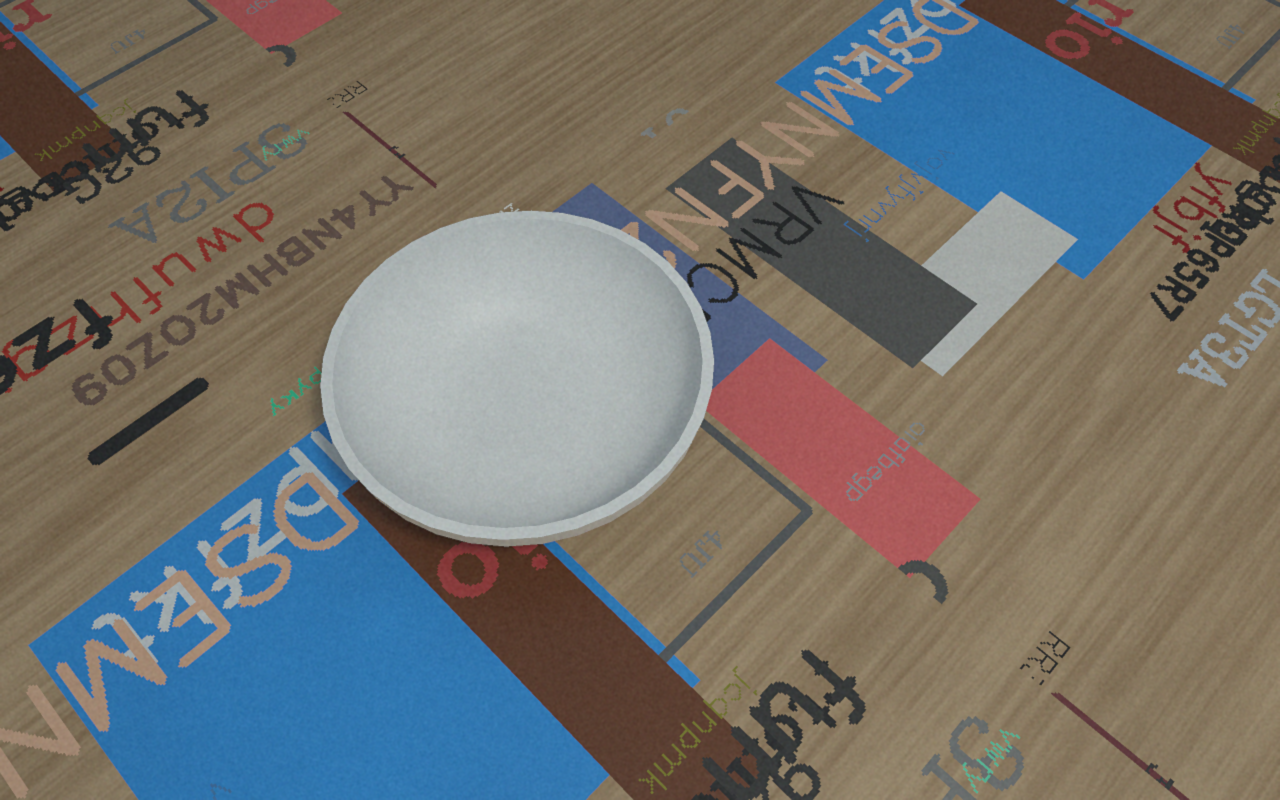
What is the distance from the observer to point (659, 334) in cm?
28.9

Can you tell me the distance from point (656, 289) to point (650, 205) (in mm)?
57

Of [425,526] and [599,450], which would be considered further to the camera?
[599,450]

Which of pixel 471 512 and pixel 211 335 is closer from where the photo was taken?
pixel 471 512

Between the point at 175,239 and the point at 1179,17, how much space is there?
0.371 metres

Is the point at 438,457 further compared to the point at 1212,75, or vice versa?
the point at 1212,75

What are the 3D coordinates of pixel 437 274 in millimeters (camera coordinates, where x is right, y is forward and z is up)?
(-59, 294, 36)

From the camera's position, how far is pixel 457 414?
28.8cm

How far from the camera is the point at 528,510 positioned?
0.269m

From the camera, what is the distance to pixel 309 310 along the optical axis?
31.2 centimetres

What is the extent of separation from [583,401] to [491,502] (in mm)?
40

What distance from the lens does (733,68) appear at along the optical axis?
1.209 feet

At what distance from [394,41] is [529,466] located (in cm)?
19.0

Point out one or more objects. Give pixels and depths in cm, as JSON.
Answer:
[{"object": "bowl", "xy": [517, 377], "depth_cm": 29.4}]

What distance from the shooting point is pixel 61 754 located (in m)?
0.243

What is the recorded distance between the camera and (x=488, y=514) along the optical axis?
0.267m

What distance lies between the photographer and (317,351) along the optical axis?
30.4cm

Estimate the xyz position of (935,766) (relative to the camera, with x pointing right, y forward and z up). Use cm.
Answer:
(7.1, 24.2, -8.8)
